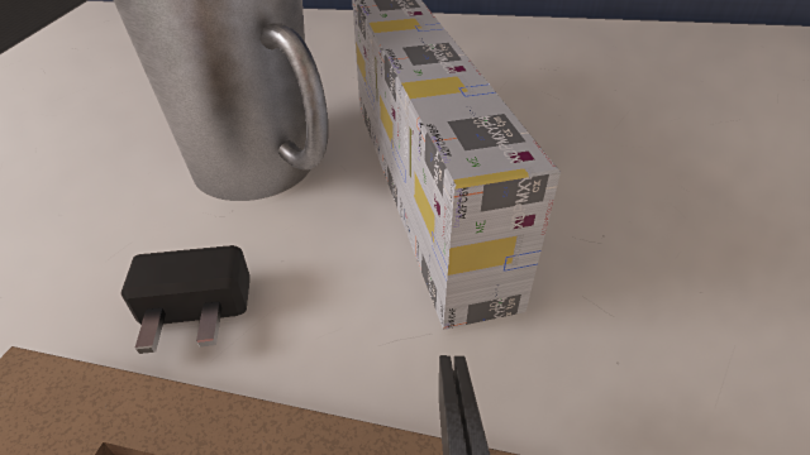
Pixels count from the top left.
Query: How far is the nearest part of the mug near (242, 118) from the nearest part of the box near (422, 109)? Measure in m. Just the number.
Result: 0.030
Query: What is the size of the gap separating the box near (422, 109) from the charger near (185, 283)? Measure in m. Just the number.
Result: 0.075
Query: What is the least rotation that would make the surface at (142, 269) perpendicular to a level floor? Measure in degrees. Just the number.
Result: 90
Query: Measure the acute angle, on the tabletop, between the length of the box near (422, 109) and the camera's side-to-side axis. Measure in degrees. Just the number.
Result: 76
